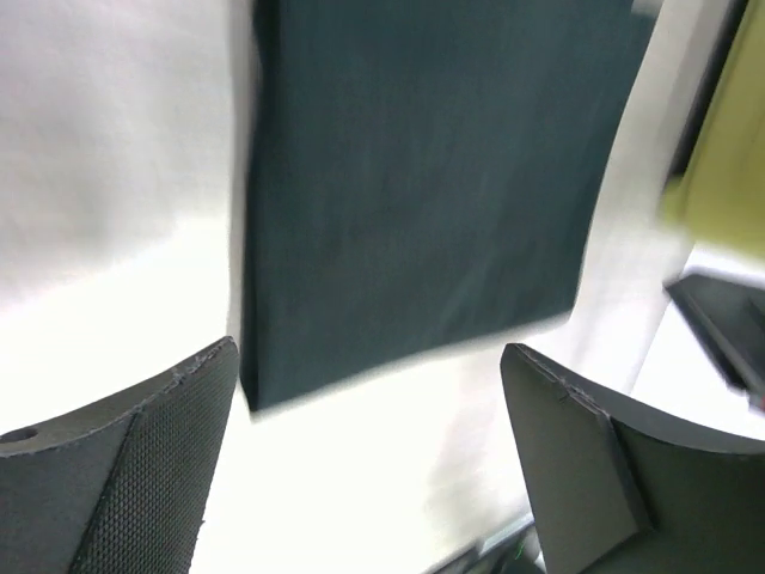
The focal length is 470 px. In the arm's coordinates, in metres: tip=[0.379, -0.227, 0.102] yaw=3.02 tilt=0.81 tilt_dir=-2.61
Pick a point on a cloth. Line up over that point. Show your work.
Cloth: at (432, 146)
Spot straight below the gripper: (253, 271)
Gap right in the picture ≈ 0.102 m
Gap up in the picture ≈ 0.046 m
Picture right, in the arm's axes = (cos(yaw), sin(yaw)) = (cos(3.02), sin(3.02)) = (-0.993, 0.121)
Picture up, in the arm's axes = (-sin(yaw), cos(yaw)) = (-0.121, -0.993)
Move = gap right × picture right + gap up × picture up = 0.102 × (-0.993, 0.121) + 0.046 × (-0.121, -0.993) = (-0.107, -0.033) m
Goal = tip + move = (0.379, -0.227) + (-0.107, -0.033) = (0.272, -0.260) m
Distance to move = √((-0.107)² + (-0.033)²) = 0.112 m
Lined up before the move (within 0.02 m)? 0.112 ≥ 0.02, so no
